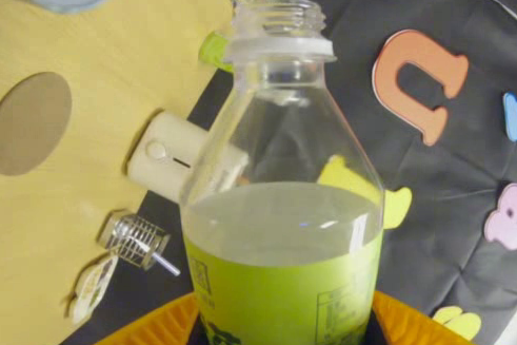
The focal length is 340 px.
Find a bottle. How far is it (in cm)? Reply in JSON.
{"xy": [279, 228], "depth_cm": 8.5}
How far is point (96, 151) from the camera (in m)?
0.470
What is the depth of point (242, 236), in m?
0.085
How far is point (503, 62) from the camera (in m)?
0.956
